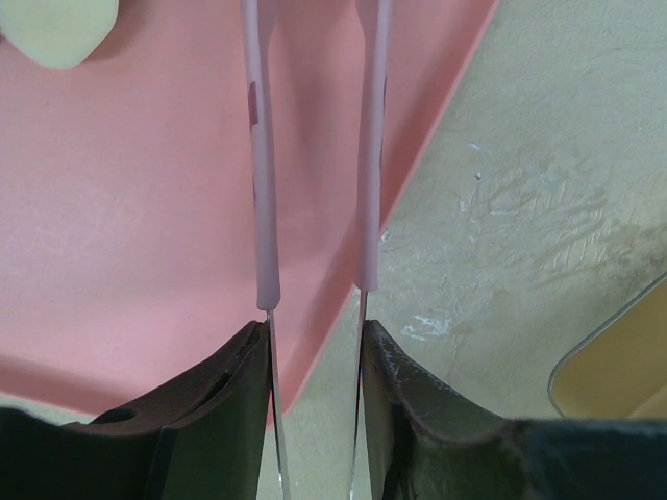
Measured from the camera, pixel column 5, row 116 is 15 cm away.
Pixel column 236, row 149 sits 17 cm from the camera.
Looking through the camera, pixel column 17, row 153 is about 15 cm away.
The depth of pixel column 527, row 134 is 19 cm.
